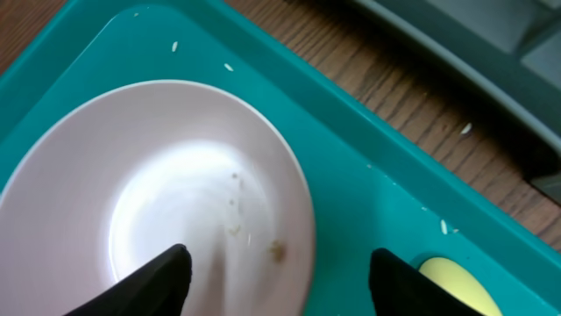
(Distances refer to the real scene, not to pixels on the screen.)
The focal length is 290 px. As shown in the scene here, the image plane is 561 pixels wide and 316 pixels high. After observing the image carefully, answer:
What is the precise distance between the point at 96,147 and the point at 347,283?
135mm

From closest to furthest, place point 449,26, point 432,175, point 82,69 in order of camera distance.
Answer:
point 449,26
point 432,175
point 82,69

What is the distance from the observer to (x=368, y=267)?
0.455 ft

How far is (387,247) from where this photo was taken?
0.455 feet

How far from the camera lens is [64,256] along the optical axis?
0.416ft

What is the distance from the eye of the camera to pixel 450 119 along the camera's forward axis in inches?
5.64

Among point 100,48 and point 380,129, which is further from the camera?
point 100,48

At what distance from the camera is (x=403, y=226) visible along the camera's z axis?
0.14 m

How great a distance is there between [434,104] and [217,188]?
0.12 metres

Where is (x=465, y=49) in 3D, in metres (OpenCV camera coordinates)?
(0.069, -0.041, 0.106)

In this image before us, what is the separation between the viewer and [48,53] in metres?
0.17

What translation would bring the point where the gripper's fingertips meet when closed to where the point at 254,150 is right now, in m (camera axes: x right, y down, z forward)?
(-0.011, -0.038, 0.038)

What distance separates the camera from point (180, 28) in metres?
0.17

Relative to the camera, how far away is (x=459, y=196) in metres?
0.12

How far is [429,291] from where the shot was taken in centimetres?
6.4

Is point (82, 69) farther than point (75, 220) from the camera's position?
Yes

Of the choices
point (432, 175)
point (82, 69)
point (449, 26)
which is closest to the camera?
point (449, 26)

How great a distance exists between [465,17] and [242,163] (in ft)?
0.34

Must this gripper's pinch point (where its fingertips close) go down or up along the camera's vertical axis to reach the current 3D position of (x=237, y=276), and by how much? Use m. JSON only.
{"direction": "down", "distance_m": 0.023}

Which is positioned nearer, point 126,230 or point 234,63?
point 126,230

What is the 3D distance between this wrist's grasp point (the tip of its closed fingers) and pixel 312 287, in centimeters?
5.7

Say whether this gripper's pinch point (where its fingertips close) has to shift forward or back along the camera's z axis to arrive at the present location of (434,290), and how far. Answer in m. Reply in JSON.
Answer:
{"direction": "back", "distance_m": 0.031}

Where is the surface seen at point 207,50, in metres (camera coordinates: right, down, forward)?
(-0.043, -0.064, 0.167)

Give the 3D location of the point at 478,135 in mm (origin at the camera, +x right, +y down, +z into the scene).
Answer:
(98, -12, 141)

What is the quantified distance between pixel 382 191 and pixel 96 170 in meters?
0.14

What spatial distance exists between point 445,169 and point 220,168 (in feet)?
0.34
